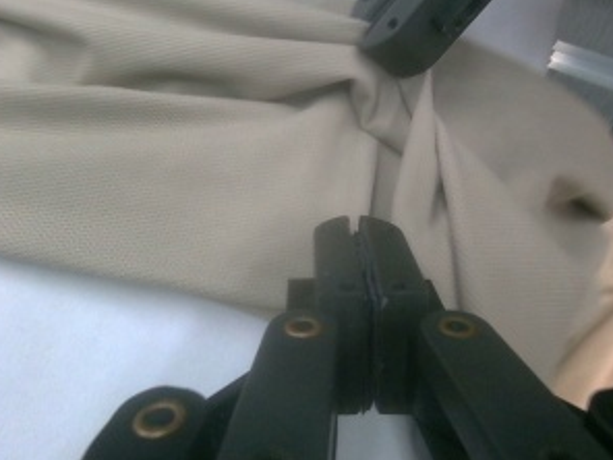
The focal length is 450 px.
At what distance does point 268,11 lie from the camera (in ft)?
0.442

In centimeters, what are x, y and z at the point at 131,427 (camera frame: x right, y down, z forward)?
(-2.2, 2.5, 5.6)

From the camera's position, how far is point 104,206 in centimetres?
10.4

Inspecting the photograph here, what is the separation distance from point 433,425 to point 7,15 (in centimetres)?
14.9

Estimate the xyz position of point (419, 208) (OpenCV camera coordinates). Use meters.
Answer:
(0.029, -0.006, 0.115)

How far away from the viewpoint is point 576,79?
1127mm

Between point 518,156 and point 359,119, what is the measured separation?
5.4 cm

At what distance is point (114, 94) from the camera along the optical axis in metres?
0.115

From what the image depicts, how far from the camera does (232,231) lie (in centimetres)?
10.7

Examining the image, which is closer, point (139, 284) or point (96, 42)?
point (139, 284)

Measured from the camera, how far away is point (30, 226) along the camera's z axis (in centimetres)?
10.0

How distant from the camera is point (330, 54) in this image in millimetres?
128

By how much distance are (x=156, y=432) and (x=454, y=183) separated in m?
0.092

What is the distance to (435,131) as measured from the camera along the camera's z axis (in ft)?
0.421

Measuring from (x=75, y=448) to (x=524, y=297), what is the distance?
112mm

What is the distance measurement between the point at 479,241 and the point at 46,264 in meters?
0.101

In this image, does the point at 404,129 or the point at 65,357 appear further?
the point at 404,129

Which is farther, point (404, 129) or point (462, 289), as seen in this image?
point (404, 129)

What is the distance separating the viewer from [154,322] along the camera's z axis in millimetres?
98

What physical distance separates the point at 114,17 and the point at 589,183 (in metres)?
0.152

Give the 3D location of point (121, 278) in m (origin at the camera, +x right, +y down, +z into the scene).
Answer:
(-0.041, 0.011, 0.100)
